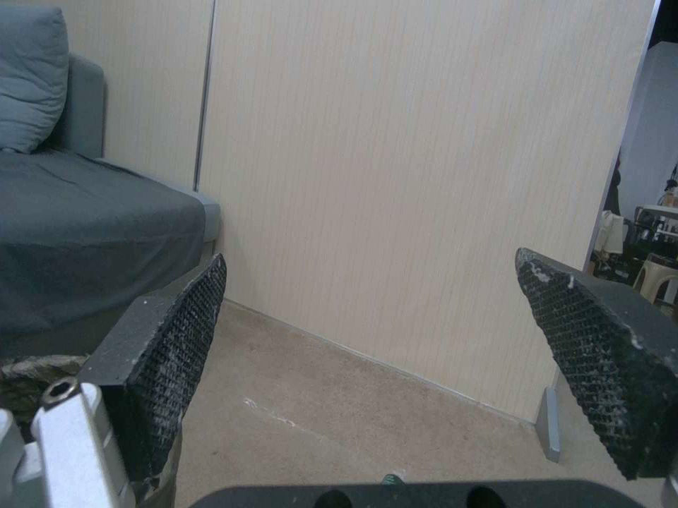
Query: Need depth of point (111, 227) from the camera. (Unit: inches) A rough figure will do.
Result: 31 inches
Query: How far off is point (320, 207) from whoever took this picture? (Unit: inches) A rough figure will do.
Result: 45 inches
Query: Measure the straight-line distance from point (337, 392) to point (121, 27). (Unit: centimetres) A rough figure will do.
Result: 122 centimetres
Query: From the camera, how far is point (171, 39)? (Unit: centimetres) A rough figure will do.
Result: 118 centimetres
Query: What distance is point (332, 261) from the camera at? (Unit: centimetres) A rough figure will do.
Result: 116 centimetres
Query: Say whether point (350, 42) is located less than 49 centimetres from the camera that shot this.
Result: No
